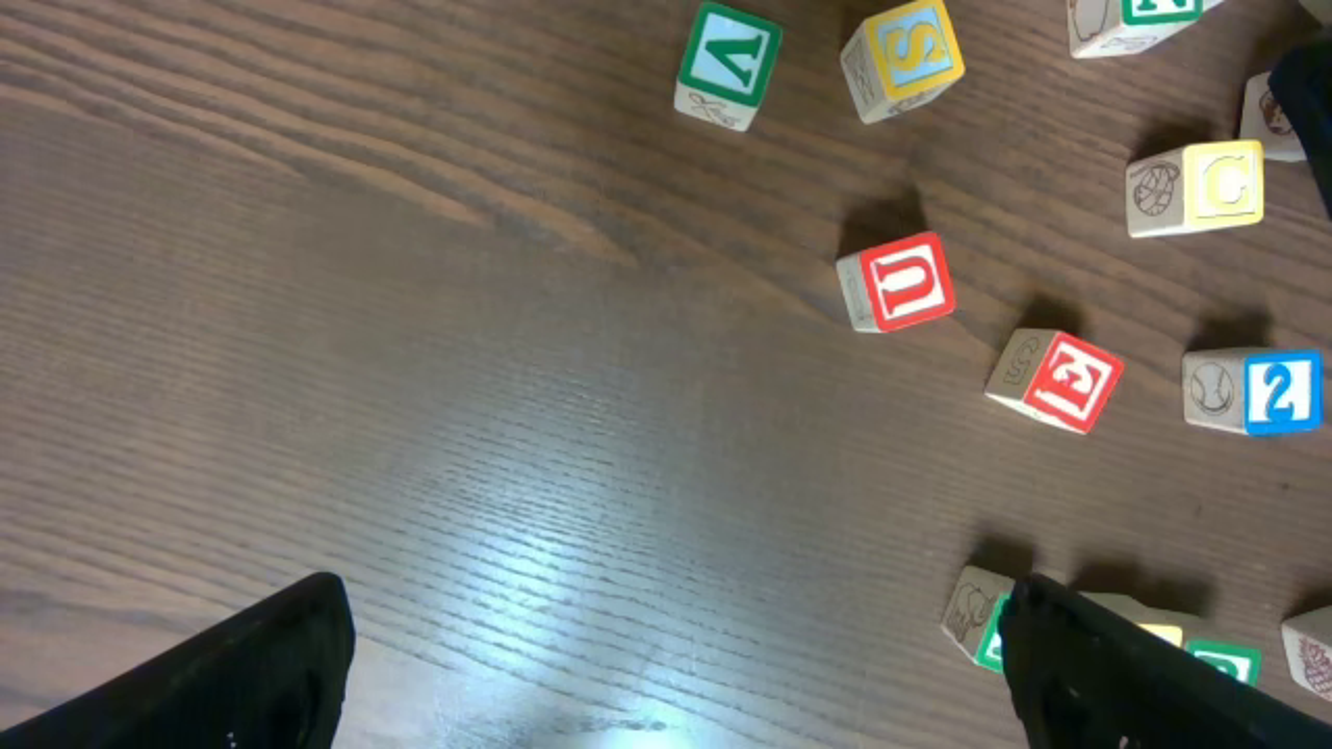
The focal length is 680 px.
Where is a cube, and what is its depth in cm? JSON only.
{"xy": [733, 40], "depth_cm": 23.2}
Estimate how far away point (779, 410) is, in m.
0.27
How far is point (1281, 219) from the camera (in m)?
0.27
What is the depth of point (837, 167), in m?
0.27
